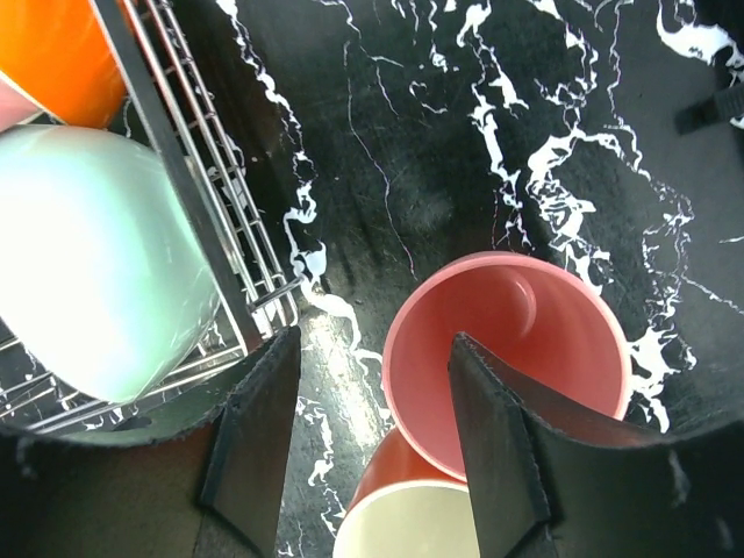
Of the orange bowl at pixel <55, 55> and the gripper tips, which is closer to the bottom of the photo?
The gripper tips.

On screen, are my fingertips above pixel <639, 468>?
Yes.

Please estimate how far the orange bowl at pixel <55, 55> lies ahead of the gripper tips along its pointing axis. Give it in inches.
3.5 inches.

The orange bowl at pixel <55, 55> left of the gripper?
Yes.

